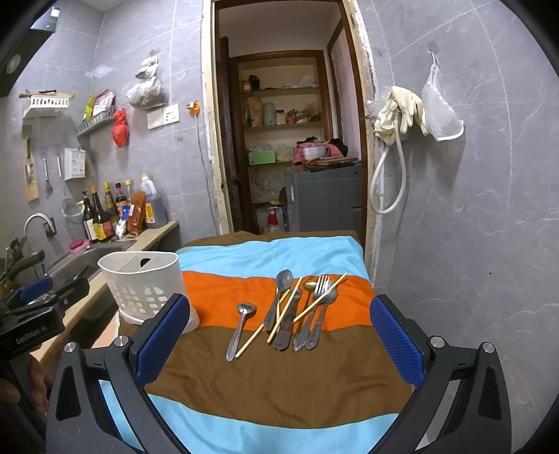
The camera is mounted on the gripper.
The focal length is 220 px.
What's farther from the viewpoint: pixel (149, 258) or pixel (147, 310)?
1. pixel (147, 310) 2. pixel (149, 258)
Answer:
2
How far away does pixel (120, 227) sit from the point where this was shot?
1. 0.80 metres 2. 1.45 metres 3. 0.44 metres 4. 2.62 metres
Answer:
1
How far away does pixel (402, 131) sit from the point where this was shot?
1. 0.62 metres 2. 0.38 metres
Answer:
1
